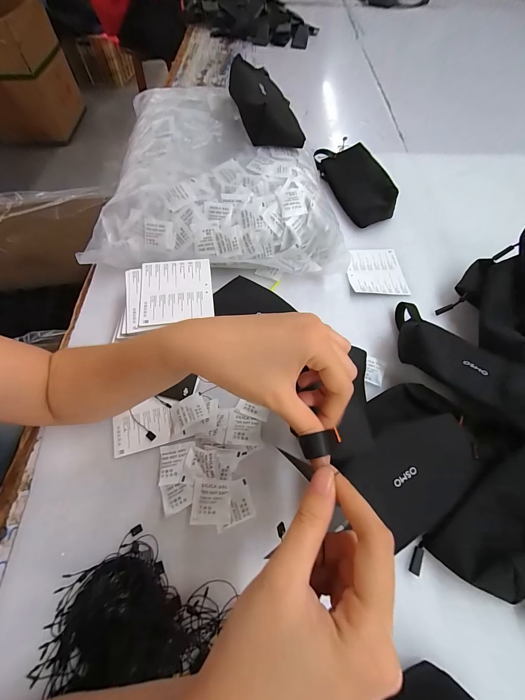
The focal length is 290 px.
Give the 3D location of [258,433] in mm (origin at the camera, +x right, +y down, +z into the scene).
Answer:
(-5, 96, 332)

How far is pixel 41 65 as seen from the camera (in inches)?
70.11

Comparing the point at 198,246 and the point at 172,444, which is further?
the point at 198,246

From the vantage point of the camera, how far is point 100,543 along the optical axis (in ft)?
0.926

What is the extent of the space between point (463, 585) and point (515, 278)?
37.1cm

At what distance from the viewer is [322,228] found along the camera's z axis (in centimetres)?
42.7

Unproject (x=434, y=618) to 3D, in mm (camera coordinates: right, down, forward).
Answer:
(157, 245, 264)

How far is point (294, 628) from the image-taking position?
4.94 inches

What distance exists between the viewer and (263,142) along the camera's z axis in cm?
45.9

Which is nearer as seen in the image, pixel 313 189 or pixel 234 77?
pixel 313 189

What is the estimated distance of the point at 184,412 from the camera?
0.336 meters

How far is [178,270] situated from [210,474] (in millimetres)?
262

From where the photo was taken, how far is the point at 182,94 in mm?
530

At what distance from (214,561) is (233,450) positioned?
10.3 cm

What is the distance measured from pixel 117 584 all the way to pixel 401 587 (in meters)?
0.263

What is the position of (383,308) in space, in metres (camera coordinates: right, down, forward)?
(0.180, -0.062, 0.430)

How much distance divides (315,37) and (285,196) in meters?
1.273

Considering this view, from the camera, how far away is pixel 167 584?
0.266 metres

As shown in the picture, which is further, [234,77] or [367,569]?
[234,77]

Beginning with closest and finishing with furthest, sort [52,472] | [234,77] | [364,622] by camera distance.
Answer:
1. [364,622]
2. [52,472]
3. [234,77]

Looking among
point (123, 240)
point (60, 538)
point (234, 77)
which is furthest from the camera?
point (234, 77)

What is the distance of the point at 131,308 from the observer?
1.203ft

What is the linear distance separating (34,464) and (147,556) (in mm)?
168
